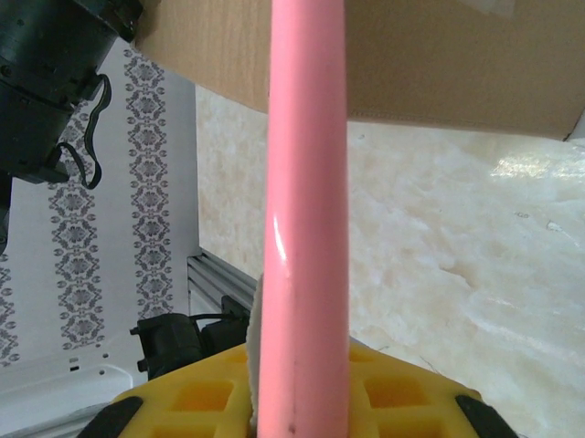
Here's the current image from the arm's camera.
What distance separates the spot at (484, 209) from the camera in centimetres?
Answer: 21.1 cm
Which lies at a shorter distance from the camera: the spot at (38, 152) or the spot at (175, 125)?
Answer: the spot at (38, 152)
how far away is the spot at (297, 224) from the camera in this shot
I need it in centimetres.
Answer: 5.1 cm
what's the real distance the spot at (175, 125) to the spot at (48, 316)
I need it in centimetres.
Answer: 42.4 cm
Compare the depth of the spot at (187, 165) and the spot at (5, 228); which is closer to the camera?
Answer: the spot at (5, 228)
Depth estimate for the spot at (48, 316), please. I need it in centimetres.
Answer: 64.0 cm
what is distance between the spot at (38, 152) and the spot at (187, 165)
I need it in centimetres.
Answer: 53.2 cm
